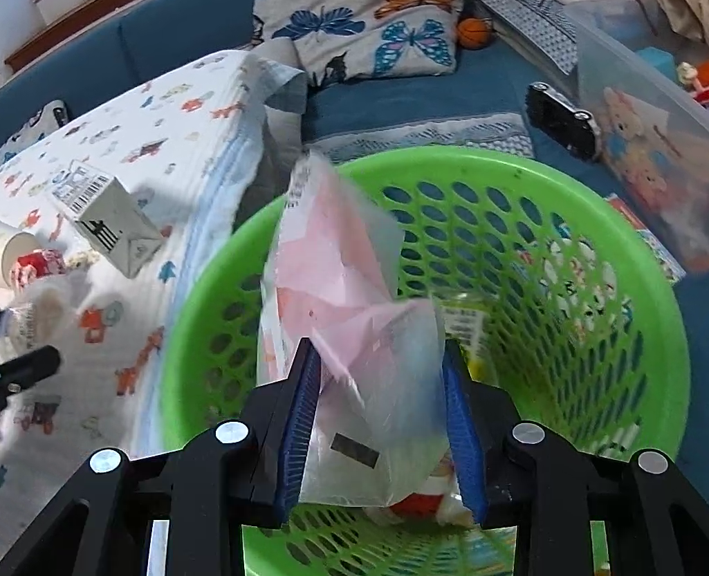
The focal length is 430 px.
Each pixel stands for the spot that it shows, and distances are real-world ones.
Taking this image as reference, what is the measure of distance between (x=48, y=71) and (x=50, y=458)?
1.49 m

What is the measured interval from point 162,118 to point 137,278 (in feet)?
0.83

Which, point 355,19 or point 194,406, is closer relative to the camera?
point 194,406

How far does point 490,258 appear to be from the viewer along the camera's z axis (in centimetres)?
30.4

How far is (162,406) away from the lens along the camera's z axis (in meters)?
0.20

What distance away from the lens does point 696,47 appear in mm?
469

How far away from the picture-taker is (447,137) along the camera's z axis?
75.0cm

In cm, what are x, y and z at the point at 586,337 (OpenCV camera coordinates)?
(15.2, 3.6, 25.1)

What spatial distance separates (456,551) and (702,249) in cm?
48.9

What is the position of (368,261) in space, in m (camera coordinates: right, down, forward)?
(0.005, -0.009, 0.142)

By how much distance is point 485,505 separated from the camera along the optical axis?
0.07 m

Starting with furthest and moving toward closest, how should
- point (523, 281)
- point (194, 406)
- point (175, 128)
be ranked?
point (175, 128)
point (523, 281)
point (194, 406)

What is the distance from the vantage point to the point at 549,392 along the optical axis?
32.7cm

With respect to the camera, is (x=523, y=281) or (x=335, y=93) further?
(x=335, y=93)

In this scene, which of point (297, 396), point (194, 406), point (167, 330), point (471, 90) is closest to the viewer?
point (297, 396)

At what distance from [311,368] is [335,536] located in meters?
0.18

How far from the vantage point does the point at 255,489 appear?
7.0cm

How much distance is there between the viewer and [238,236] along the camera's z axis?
25.9 cm

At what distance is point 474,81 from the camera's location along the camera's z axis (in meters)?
0.86

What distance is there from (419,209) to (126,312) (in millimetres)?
214

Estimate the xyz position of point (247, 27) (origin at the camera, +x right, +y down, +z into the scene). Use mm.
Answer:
(-326, -750, 1049)

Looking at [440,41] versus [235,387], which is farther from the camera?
[440,41]

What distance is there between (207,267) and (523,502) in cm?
22.7
